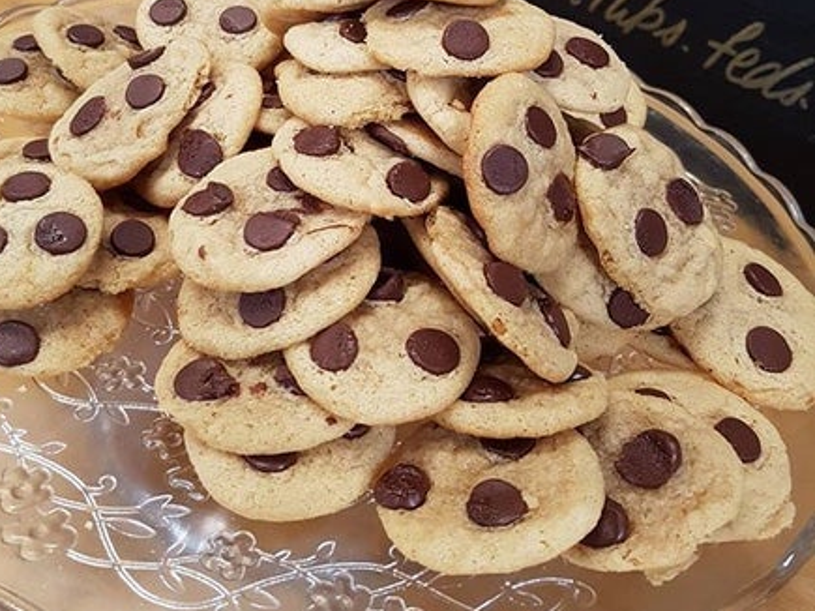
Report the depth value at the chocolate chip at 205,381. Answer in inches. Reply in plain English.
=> Maybe 18.8 inches.
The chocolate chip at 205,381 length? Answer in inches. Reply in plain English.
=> close to 0.7 inches
